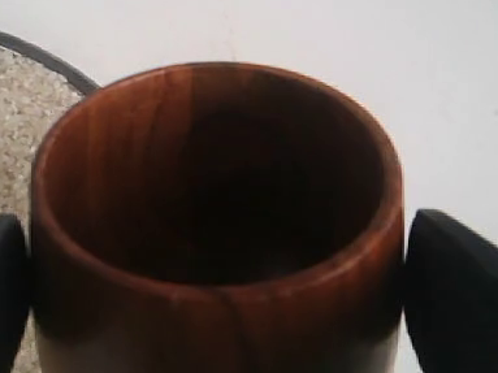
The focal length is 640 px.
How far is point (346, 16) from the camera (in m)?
0.408
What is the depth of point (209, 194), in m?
0.152
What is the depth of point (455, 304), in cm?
9.3
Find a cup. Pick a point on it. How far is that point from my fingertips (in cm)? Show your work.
Where the fingertips would meet: at (215, 298), depth ≈ 12.0 cm
Cup: at (217, 225), depth ≈ 15.5 cm
Ahead = object depth − fingertip depth = 15.5 − 12.0 = 3.5 cm
Right of the fingertips ≈ 0.1 cm
Down from the fingertips ≈ -0.8 cm
Total distance = √(ahead² + right² + down²) = √(3.5² + 0.1² + (-0.8)²) = 3.6 cm
